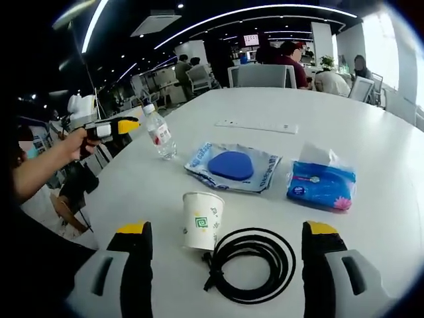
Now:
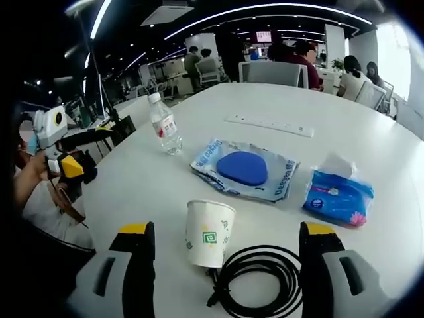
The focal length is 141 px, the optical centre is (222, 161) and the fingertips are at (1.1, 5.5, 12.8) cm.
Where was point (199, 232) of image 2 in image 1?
[192, 219]
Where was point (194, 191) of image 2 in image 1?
[188, 188]
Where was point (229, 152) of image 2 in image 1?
[219, 152]
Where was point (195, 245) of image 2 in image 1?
[189, 230]
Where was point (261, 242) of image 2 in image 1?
[248, 225]
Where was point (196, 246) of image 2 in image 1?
[190, 231]
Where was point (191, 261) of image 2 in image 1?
[186, 245]
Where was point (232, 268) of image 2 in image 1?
[224, 251]
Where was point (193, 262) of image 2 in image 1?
[188, 245]
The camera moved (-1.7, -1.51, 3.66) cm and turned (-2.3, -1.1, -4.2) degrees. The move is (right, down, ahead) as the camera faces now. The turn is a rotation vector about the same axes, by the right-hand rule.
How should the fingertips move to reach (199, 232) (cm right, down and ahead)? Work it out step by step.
In image 1: (192, 219)
Lens distortion: too large to triangulate
Depth by eye ≈ 15.3 cm
Right of the camera ≈ -2.8 cm
Down from the camera ≈ 8.7 cm
Offset = (right, down, depth) - fingertips = (-2.8, 8.7, 15.3) - (1.1, 5.5, 12.8) = (-3.9, 3.2, 2.5) cm
Would closing now pinch that exact spot? no
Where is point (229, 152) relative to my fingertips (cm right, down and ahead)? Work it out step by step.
In image 1: (219, 152)
Lens distortion: small
Corrected for the turn = (219, 152) rotated by (2.3, 1.1, 4.2) degrees = (223, 146)
Disparity in x = 223 - 229 = -6 px, too small to triangulate
Depth by eye ≈ 33.2 cm
Right of the camera ≈ 1.6 cm
Down from the camera ≈ -2.3 cm
Offset = (right, down, depth) - fingertips = (1.6, -2.3, 33.2) - (1.1, 5.5, 12.8) = (0.5, -7.8, 20.4) cm
Would closing now pinch that exact spot? no
